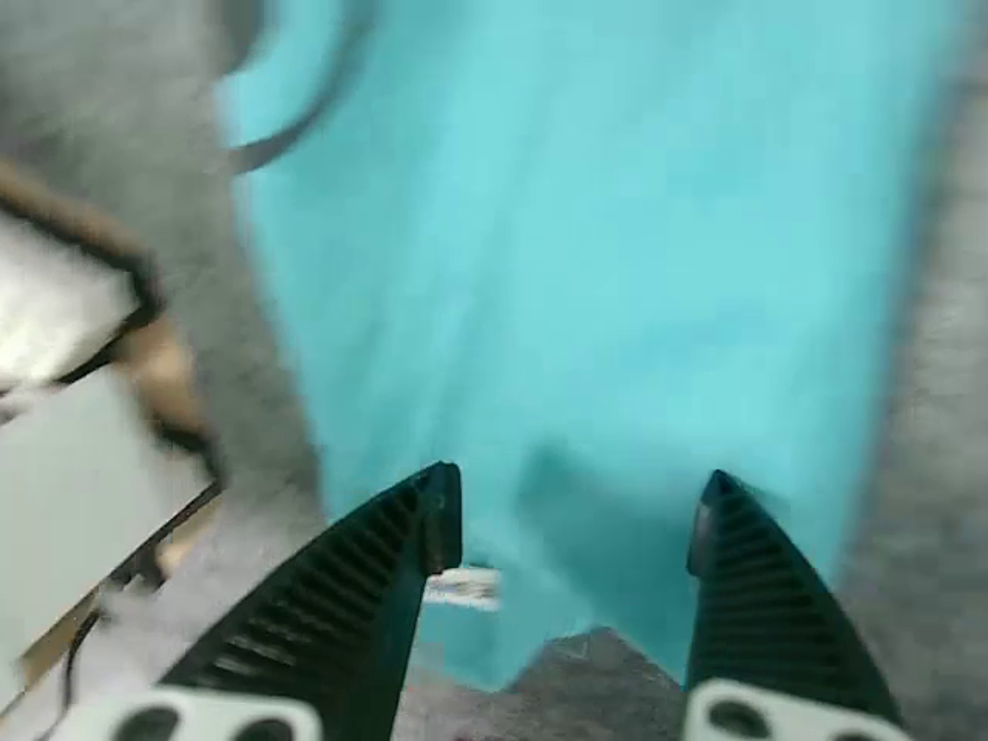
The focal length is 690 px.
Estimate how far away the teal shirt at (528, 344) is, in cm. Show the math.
Real size ≈ 13.3 cm
Edges: (283, 344), (885, 344)
Apparent size = 885 - 283 = 602 px
Depth = focal length · real size / apparent size = 690 · 13.3 / 602 = 15.2 cm
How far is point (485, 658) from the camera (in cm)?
20.1
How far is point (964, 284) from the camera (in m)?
0.12
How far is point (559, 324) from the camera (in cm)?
14.8
